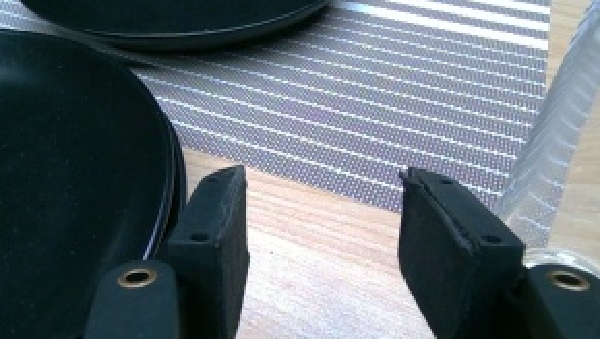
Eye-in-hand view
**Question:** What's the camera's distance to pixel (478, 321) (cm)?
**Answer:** Pixel (478, 321) sits about 7.6 cm away.

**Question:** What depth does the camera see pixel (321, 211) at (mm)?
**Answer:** Roughly 180 mm from the viewpoint.

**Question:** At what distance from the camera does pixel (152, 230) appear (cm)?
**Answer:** It's 12.6 cm away.

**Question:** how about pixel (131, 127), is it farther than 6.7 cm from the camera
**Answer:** Yes.

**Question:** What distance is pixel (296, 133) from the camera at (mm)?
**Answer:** Somewhere near 211 mm.

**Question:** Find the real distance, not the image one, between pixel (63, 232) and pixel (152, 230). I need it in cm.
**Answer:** 4.3 cm or so.

